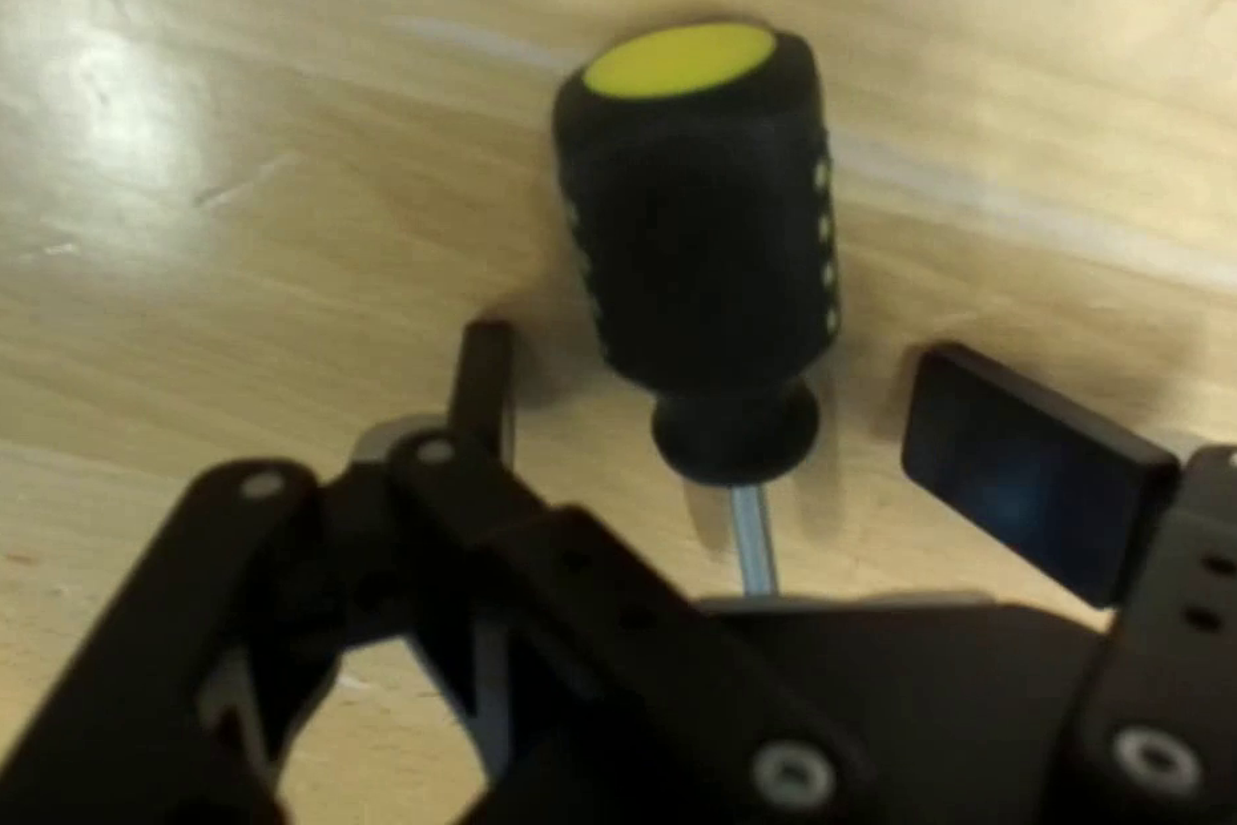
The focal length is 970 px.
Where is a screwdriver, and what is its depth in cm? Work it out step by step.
Position in the image: (698, 241)
Edges: (597, 327), (837, 295)
Span in the image = √((837 − 597)² + (327 − 295)²) = 242 px
True span ≈ 3.3 cm
Depth = focal length × true span / span in the image = 970 × 3.3 / 242 = 13.2 cm
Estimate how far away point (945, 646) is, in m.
0.09
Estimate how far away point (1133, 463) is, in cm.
12.4
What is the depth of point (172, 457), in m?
0.18
